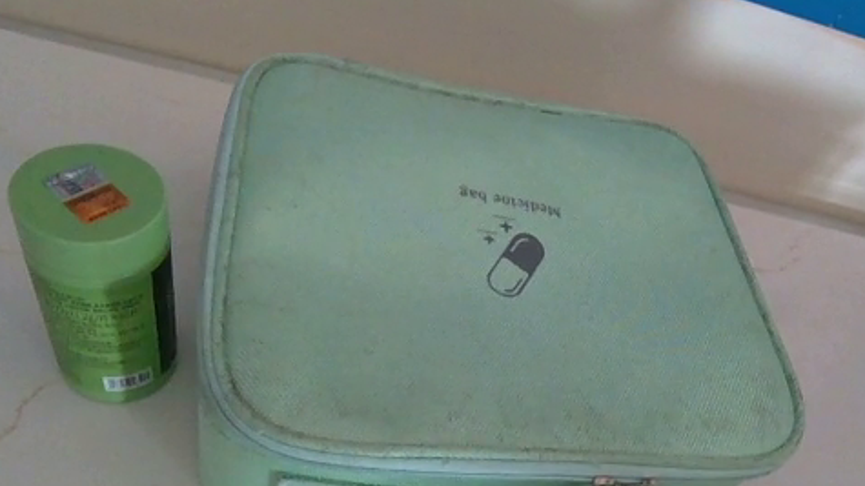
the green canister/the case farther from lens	The case.
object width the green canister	4.9 cm.
